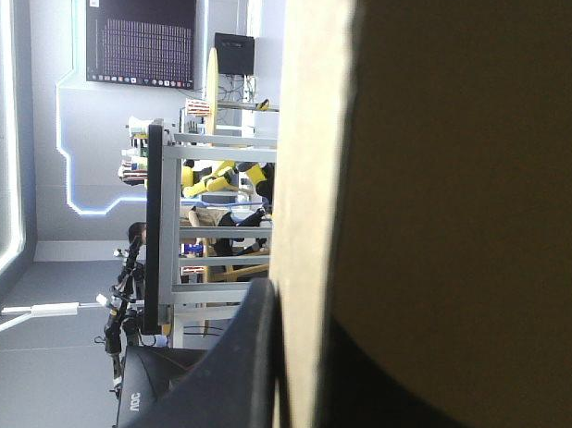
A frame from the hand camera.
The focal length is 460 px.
[request] How distant is the surface at (136,126) from the surface at (176,173) (m)? Reply in plain English.
[reply] Roughly 0.91 metres in a straight line.
[request] Camera distance of the surface at (63,48) (m)? Reply in plain English.
[reply] 5.26 metres from the camera.
[request] What's the spatial distance between the surface at (262,196) and the surface at (96,76) (m)? Reply in plain English.
[reply] It's about 3.13 metres.
[request] Checking: how far is the surface at (136,126) from my camera right now (m)? Reply in plain English.
[reply] Around 2.41 metres.
